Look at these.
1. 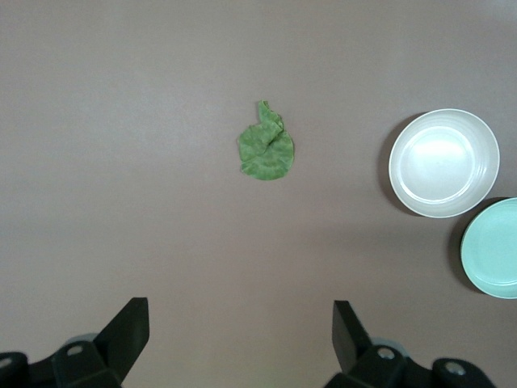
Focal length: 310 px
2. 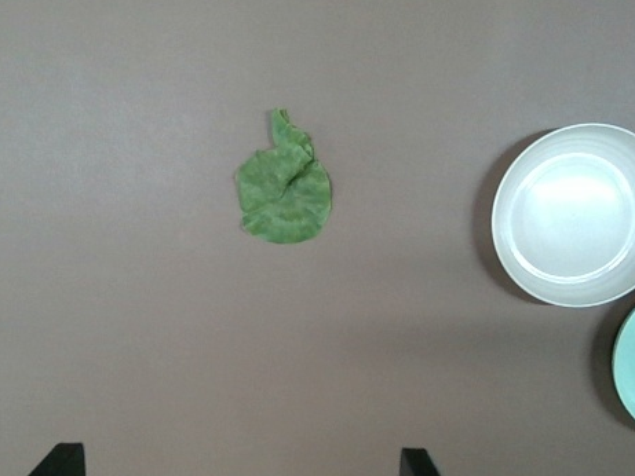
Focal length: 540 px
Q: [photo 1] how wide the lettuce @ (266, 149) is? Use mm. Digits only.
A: 106
